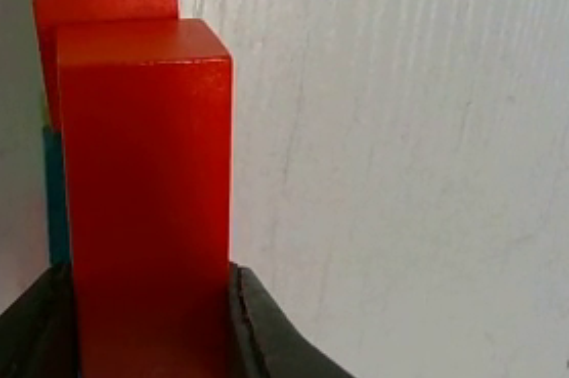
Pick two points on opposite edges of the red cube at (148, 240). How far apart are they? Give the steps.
True span: about 2.5 cm
Edge pixels: (72, 246), (227, 234)
Span in pixels = sqrt((227 - 72)^2 + (246 - 234)^2) = 155 px
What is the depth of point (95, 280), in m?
0.13
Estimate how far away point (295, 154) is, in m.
0.20
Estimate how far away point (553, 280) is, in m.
0.23
